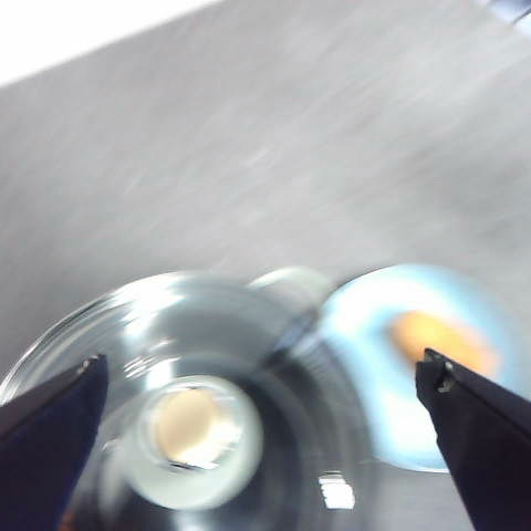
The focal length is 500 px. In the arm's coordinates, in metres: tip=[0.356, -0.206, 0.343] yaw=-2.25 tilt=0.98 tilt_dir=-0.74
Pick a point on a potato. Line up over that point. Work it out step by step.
Potato: at (441, 337)
Spot straight below the gripper: below the picture
Error right in the picture ≈ 0.189 m
Error up in the picture ≈ 0.161 m
Picture right, in the arm's axes = (cos(yaw), sin(yaw)) = (cos(-2.25), sin(-2.25)) = (-0.628, -0.778)
Picture up, in the arm's axes = (-sin(yaw), cos(yaw)) = (0.778, -0.628)
Move = error right * picture right + error up * picture up = 0.189 * (-0.628, -0.778) + 0.161 * (0.778, -0.628) = (0.007, -0.248) m
Target = tip + move = (0.356, -0.206) + (0.007, -0.248) = (0.363, -0.454) m
Distance to move = sqrt(0.007^2 + (-0.248)^2) = 0.248 m
Already lined up (within 0.02 m)? 0.248 >= 0.02, so no
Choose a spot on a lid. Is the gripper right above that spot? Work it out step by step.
Lid: at (180, 344)
Spot straight below the gripper: below the picture
Error right in the picture ≈ -0.046 m
Error up in the picture ≈ 0.119 m
Picture right, in the arm's axes = (cos(yaw), sin(yaw)) = (cos(-2.25), sin(-2.25)) = (-0.628, -0.778)
Picture up, in the arm's axes = (-sin(yaw), cos(yaw)) = (0.778, -0.628)
Move = error right * picture right + error up * picture up = -0.046 * (-0.628, -0.778) + 0.119 * (0.778, -0.628) = (0.121, -0.039) m
Target = tip + move = (0.356, -0.206) + (0.121, -0.039) = (0.477, -0.245) m
Distance to move = sqrt(0.121^2 + (-0.039)^2) = 0.127 m
Lined up (within 0.02 m)? 0.127 >= 0.02, so no
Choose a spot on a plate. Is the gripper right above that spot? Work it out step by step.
Plate: at (367, 333)
Spot straight below the gripper: below the picture
Error right in the picture ≈ 0.133 m
Error up in the picture ≈ 0.188 m
Picture right, in the arm's axes = (cos(yaw), sin(yaw)) = (cos(-2.25), sin(-2.25)) = (-0.628, -0.778)
Picture up, in the arm's axes = (-sin(yaw), cos(yaw)) = (0.778, -0.628)
Move = error right * picture right + error up * picture up = 0.133 * (-0.628, -0.778) + 0.188 * (0.778, -0.628) = (0.063, -0.222) m
Target = tip + move = (0.356, -0.206) + (0.063, -0.222) = (0.419, -0.428) m
Distance to move = sqrt(0.063^2 + (-0.222)^2) = 0.231 m
Lined up (within 0.02 m)? 0.231 >= 0.02, so no
